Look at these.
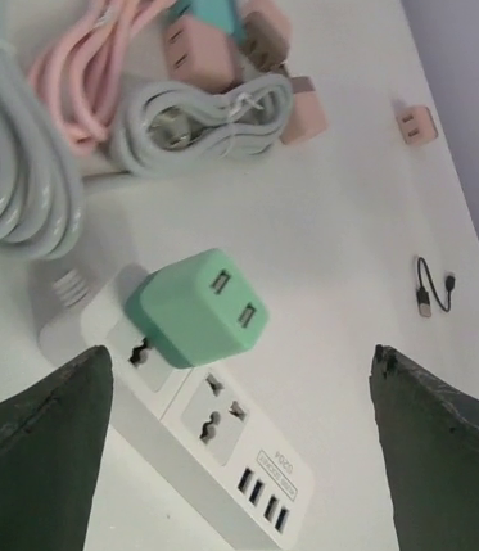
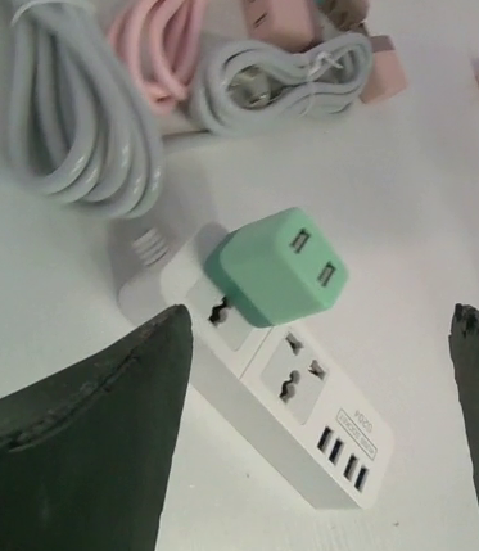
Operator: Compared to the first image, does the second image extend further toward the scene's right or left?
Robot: left
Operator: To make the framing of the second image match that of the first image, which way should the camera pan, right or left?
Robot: right
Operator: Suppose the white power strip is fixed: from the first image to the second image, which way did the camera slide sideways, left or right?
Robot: left
